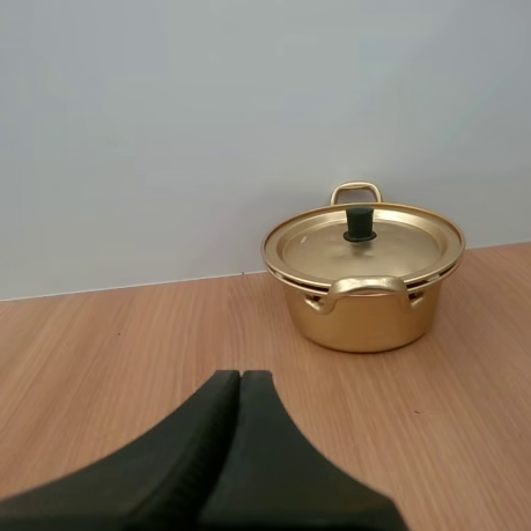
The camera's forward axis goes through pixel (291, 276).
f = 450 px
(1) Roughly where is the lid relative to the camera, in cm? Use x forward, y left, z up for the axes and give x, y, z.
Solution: 38.3, -3.8, 2.9
